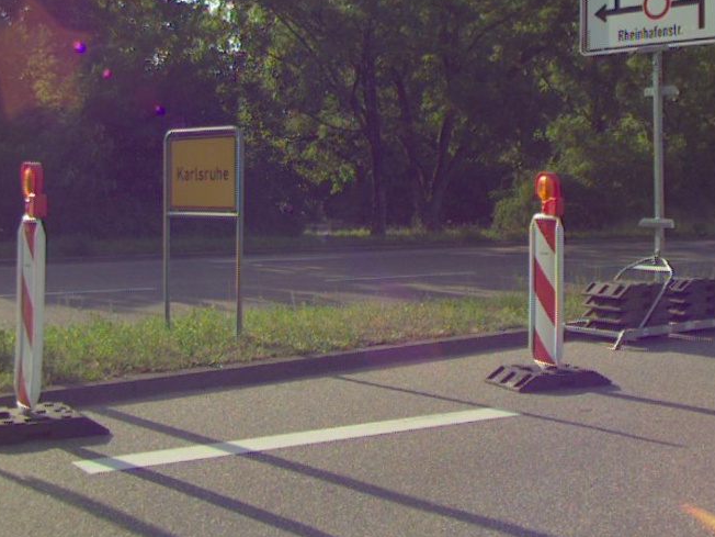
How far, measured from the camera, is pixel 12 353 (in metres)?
7.25

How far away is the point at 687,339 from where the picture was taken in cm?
998

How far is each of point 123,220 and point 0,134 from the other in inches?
138

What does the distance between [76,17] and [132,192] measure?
23.6ft

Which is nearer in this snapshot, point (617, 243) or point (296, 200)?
point (617, 243)

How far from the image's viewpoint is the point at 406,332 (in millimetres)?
9302

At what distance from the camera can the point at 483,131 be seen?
30.3 meters

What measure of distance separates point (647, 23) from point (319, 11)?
18570 millimetres

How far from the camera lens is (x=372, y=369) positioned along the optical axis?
810 centimetres

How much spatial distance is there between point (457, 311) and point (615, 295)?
1.45m

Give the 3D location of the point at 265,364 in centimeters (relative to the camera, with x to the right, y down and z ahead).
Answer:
(-70, 67, 805)

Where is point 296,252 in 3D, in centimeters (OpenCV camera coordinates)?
(-123, -33, 2144)

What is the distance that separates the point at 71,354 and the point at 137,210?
18.7 metres

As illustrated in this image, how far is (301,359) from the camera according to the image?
27.2 ft

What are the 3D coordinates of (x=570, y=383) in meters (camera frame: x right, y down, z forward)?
(1.45, 0.74, 7.73)

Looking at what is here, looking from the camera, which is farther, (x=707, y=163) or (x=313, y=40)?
(x=707, y=163)

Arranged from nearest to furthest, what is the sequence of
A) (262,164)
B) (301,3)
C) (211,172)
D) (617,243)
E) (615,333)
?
(211,172) → (615,333) → (617,243) → (301,3) → (262,164)

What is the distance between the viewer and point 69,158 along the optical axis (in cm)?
2377

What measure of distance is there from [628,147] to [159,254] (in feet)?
64.6

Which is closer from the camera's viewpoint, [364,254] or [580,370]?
[580,370]

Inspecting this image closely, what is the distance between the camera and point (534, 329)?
814cm

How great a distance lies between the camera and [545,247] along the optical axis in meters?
7.98

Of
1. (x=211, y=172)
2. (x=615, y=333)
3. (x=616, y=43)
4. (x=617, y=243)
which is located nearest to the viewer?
(x=211, y=172)
